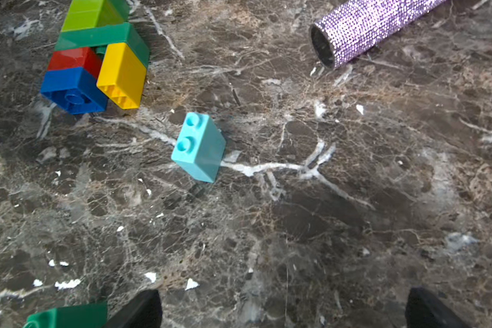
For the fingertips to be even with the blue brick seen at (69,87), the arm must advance 138 mm.
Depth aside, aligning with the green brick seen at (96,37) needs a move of 154 mm to the left and 65 mm up.
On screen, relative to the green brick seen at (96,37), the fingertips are lower.
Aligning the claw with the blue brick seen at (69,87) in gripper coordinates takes 161 mm to the left and 35 mm up.
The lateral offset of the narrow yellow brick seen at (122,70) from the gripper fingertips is 124 mm to the left.
